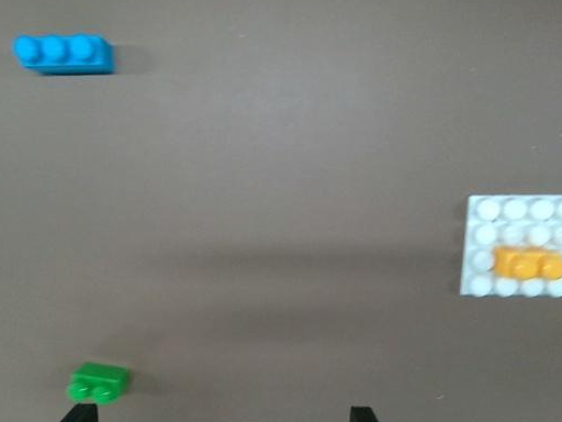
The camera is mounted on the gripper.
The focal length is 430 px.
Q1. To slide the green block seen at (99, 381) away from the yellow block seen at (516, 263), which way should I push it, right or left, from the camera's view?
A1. left

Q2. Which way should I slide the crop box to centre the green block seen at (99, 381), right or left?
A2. left

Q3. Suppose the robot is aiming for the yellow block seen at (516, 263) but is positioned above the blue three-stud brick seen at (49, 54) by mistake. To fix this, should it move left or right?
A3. right

